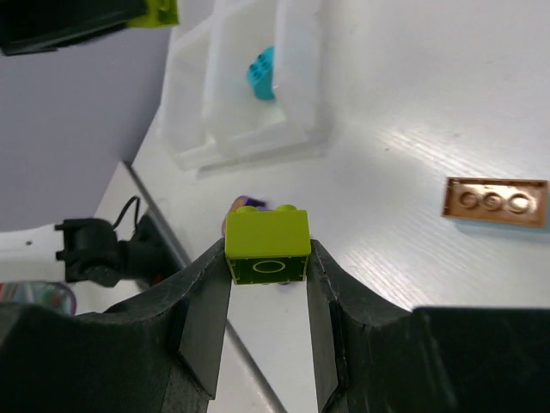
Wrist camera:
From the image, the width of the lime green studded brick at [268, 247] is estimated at 3.2 centimeters.
